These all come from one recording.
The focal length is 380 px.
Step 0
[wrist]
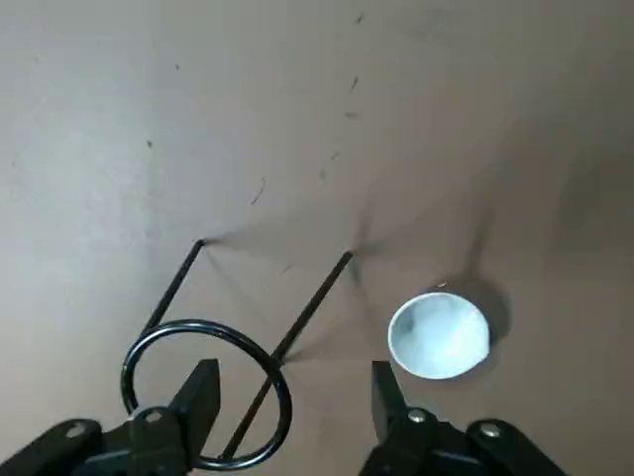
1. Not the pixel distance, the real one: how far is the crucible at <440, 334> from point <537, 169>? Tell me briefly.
~12.7 cm
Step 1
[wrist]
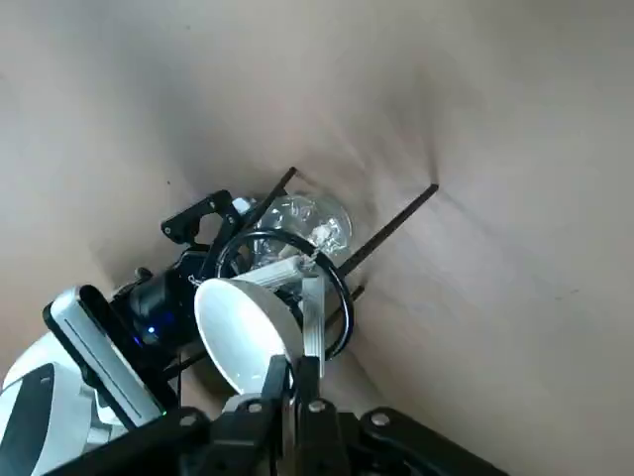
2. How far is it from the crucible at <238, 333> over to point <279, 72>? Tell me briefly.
Best guess: 19.5 cm.
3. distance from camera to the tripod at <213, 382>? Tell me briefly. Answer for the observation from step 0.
Roughly 13.8 cm from the viewpoint.
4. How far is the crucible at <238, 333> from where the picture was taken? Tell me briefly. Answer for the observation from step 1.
17.7 cm.
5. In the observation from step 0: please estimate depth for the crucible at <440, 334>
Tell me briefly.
Depth: 27.2 cm.
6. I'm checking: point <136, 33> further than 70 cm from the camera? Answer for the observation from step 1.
No
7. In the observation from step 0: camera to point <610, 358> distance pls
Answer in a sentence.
I'd say 26.8 cm.
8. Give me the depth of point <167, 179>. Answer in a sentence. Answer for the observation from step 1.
It's 36.9 cm away.
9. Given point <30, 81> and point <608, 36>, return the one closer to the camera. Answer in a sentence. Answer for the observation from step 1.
Point <608, 36> is nearer.
